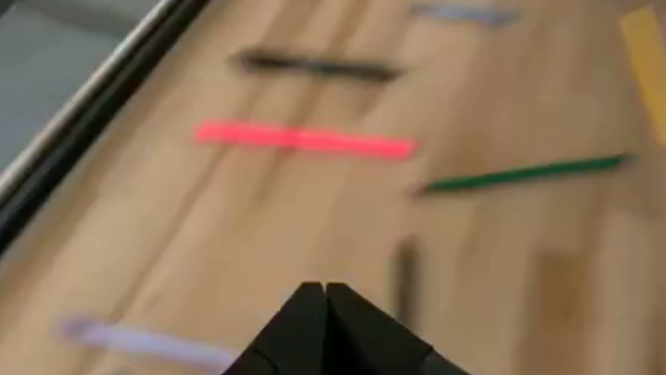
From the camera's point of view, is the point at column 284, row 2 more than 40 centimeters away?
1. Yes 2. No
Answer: 1
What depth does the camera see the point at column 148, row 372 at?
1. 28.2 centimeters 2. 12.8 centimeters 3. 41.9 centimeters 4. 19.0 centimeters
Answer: 1
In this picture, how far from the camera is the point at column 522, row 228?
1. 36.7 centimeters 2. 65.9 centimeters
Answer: 1
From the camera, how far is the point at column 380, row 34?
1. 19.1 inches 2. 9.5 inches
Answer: 1
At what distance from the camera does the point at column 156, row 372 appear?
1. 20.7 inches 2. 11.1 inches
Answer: 2
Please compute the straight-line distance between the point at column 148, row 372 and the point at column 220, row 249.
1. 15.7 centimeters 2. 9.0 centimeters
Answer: 2
